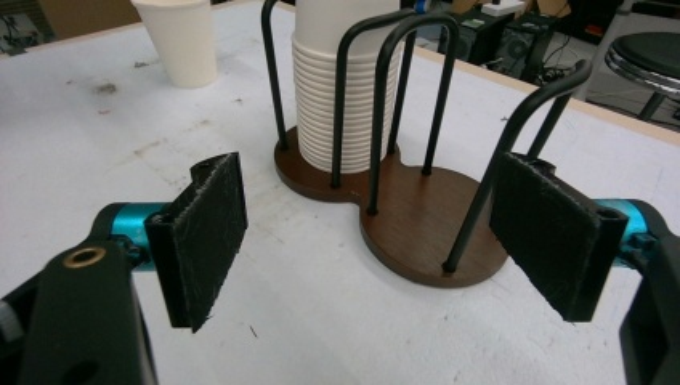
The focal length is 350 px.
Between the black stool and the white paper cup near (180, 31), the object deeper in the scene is the black stool.
